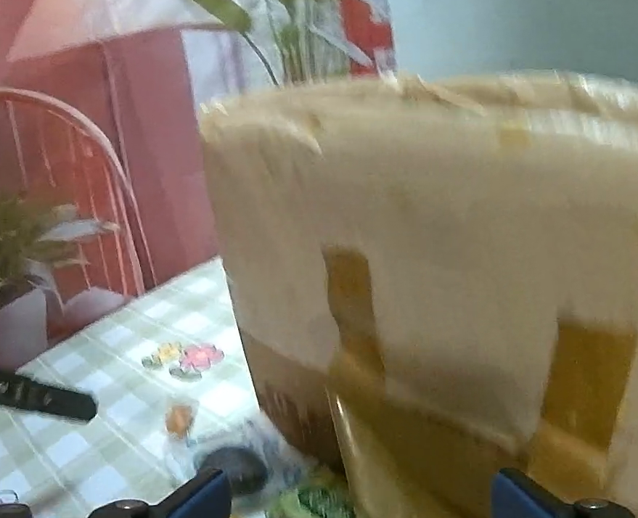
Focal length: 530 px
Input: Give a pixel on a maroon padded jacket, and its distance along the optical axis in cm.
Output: I don't see a maroon padded jacket.
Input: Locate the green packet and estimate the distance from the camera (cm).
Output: (330, 514), 27.4 centimeters
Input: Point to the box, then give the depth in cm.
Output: (508, 271), 17.0 centimeters
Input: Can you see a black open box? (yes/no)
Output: No
